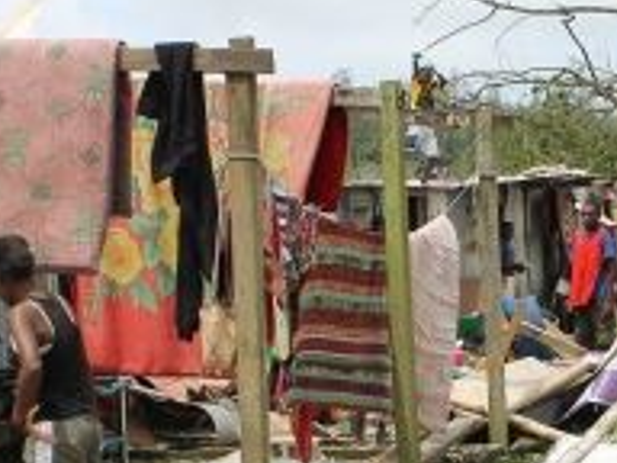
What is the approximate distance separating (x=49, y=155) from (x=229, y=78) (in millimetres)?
858

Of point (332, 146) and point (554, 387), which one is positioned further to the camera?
point (554, 387)

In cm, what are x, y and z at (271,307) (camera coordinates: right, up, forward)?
(-19, -39, 926)

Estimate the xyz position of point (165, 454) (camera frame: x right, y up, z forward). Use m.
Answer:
(-1.04, -1.63, 12.93)

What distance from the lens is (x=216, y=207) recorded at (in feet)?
27.5

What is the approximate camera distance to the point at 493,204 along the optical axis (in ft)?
37.6

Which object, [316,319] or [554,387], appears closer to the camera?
[316,319]

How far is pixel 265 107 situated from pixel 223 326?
1839 millimetres

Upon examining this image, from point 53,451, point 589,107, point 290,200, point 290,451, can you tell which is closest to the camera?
point 53,451

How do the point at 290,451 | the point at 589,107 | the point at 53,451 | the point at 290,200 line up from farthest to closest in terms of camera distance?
the point at 589,107
the point at 290,451
the point at 290,200
the point at 53,451

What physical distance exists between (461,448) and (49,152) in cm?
446

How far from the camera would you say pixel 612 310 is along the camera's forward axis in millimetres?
19449

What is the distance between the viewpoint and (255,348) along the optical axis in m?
7.88

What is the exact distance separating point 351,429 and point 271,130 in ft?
13.1

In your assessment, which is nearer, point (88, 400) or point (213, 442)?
point (88, 400)

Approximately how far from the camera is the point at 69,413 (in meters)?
6.99

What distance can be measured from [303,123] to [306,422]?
167 cm

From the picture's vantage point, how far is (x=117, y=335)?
11402 millimetres

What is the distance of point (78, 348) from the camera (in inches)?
279

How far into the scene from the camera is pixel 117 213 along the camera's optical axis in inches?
314

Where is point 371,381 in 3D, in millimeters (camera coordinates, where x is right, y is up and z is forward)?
(338, -805, 9515)

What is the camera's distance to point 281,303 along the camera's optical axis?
9366 millimetres

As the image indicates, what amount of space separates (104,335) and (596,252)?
28.6 feet
